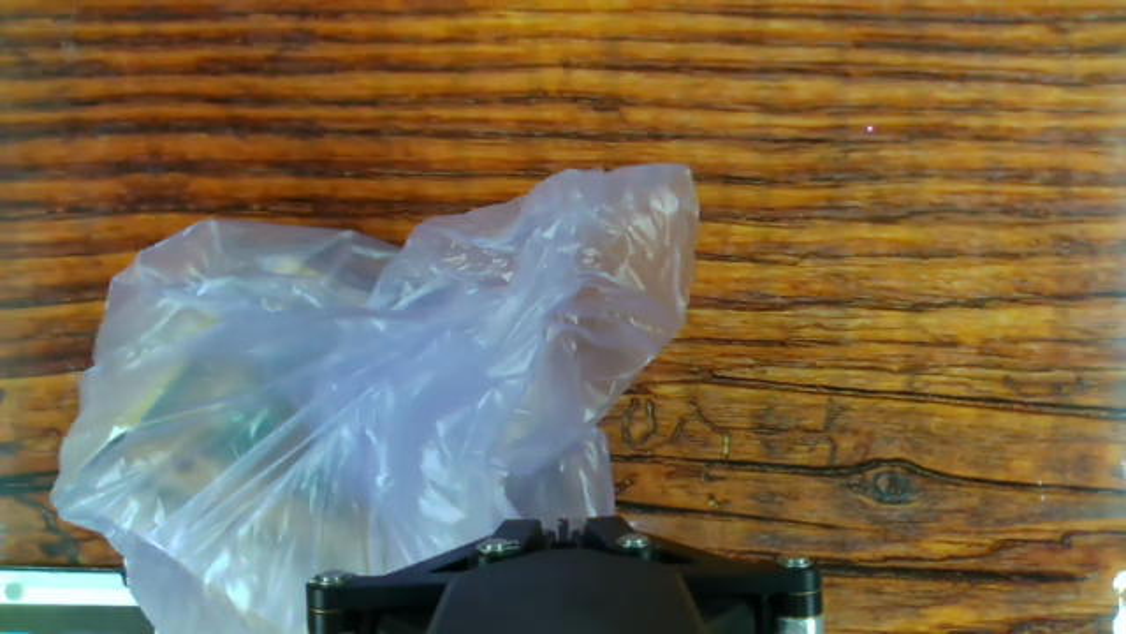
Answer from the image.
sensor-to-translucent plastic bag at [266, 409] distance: 32.6 centimetres
